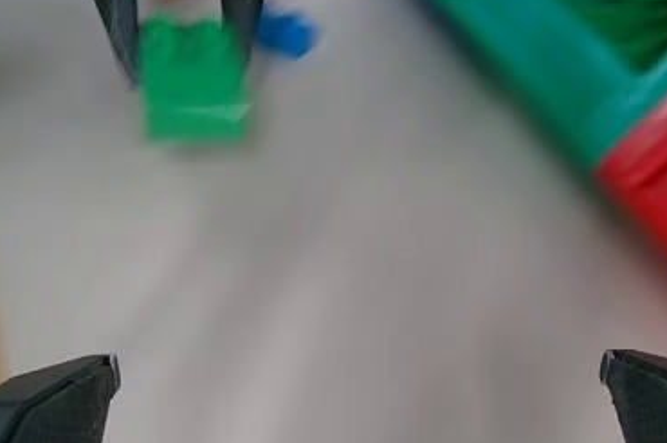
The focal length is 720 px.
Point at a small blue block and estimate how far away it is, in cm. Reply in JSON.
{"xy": [287, 33], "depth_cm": 29.2}
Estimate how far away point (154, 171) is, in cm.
24.6
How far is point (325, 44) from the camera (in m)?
0.304
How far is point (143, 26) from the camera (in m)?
0.255
